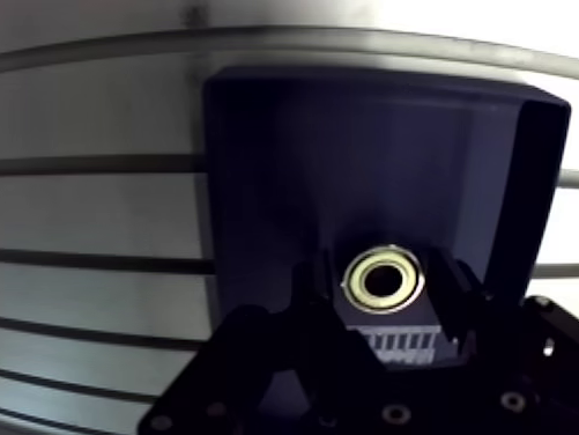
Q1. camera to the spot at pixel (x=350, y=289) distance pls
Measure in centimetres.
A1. Its depth is about 18.0 centimetres.

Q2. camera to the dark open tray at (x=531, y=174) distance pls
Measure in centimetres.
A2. Its depth is about 15.5 centimetres.

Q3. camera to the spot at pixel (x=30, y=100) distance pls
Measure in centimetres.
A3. Its depth is about 16.5 centimetres.

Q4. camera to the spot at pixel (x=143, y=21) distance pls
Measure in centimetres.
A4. Its depth is about 15.0 centimetres.

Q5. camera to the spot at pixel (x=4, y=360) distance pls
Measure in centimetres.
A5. Its depth is about 24.3 centimetres.

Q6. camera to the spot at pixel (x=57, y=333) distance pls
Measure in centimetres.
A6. Its depth is about 22.9 centimetres.

